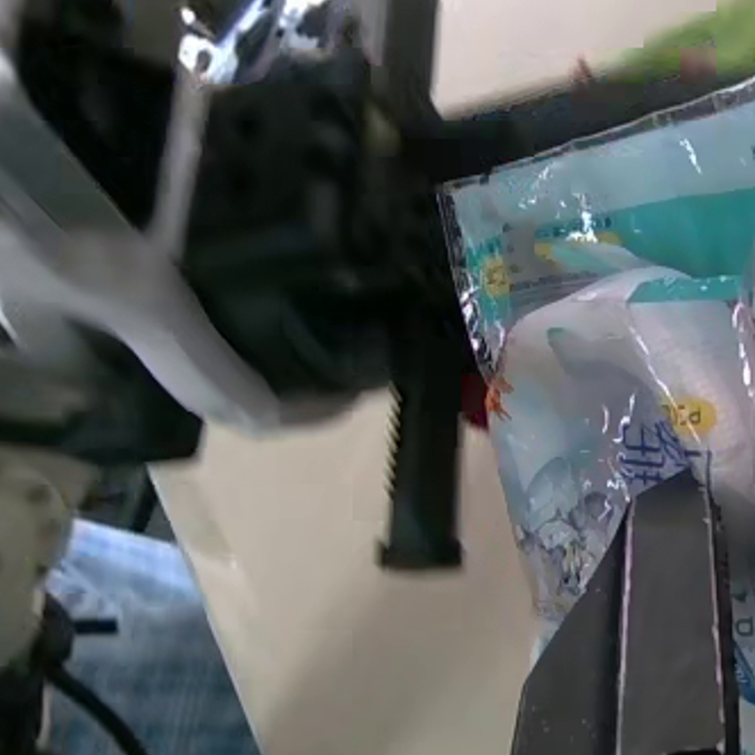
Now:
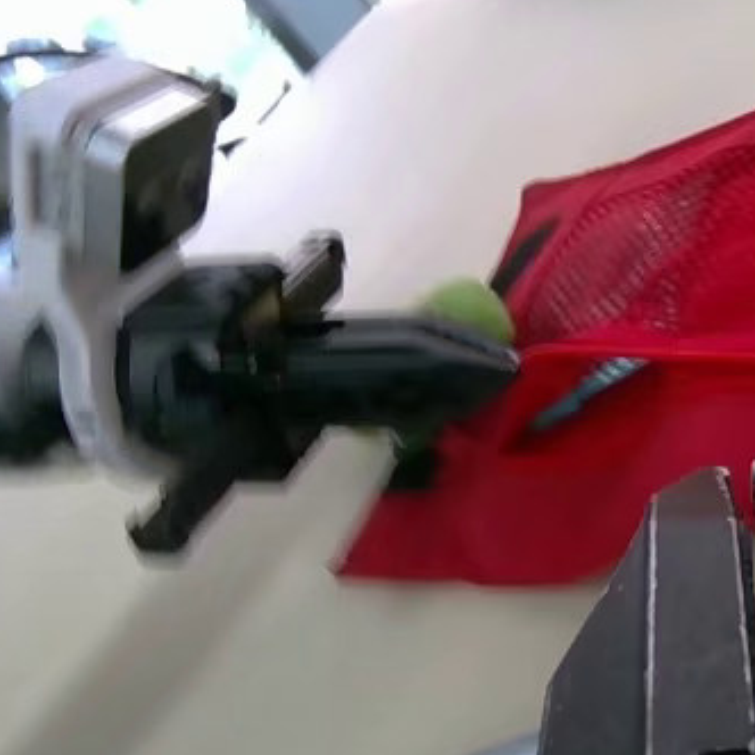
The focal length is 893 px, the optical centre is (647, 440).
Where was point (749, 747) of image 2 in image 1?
on the gripper
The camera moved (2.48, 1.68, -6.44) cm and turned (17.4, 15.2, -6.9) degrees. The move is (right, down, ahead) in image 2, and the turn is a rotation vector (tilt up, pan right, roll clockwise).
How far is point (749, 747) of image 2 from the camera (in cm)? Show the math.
Match in image 1: it moves with the camera, so can't triangulate
Depth by eye ≈ 5.8 cm
